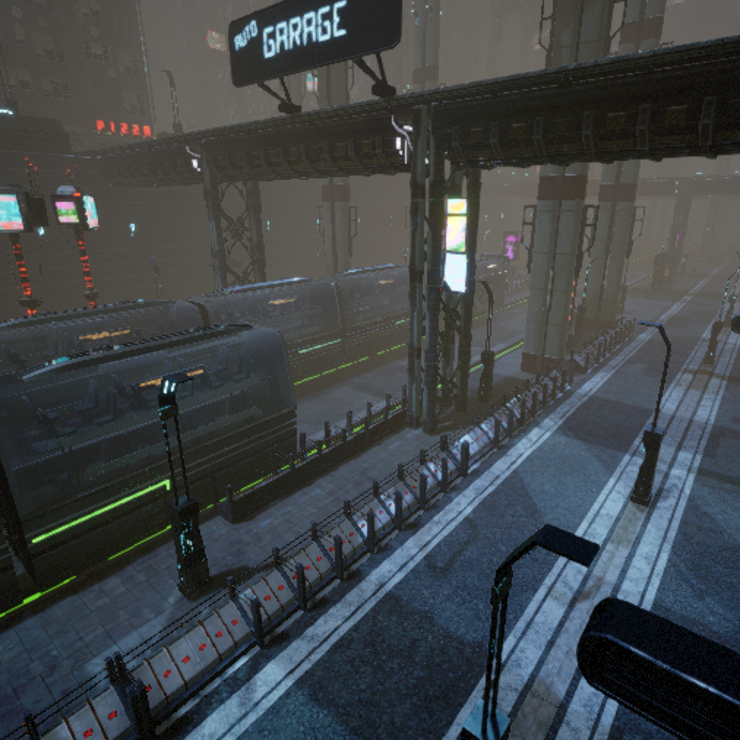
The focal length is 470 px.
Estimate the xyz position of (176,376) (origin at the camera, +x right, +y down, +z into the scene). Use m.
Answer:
(-3.80, 0.12, 9.36)

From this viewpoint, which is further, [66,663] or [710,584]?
[710,584]

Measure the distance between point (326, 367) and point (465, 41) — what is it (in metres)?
75.6

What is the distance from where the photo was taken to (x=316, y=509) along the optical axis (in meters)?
14.5

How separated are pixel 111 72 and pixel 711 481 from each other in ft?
164

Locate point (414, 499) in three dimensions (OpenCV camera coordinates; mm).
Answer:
(1386, 3950, 14329)

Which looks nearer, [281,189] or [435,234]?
[435,234]

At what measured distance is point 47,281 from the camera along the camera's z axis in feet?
102

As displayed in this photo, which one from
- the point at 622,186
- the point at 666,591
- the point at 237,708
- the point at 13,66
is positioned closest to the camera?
the point at 237,708

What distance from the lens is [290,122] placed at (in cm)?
1923

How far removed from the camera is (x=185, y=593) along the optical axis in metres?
11.3

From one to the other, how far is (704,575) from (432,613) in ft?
23.2

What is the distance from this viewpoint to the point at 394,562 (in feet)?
40.4

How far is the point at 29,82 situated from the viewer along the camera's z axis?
36006mm

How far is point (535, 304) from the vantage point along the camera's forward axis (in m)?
24.4

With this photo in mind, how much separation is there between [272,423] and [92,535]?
5773 mm

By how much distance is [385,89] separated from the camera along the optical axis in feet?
47.1

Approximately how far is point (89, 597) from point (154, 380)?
5335 mm

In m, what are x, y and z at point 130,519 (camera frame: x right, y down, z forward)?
(-6.36, 3.99, 12.79)

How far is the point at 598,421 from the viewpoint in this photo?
19.9 m

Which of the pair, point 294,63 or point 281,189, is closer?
point 294,63

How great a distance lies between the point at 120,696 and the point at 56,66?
154 ft

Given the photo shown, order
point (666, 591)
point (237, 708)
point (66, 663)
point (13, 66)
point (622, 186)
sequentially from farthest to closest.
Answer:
point (13, 66)
point (622, 186)
point (666, 591)
point (66, 663)
point (237, 708)
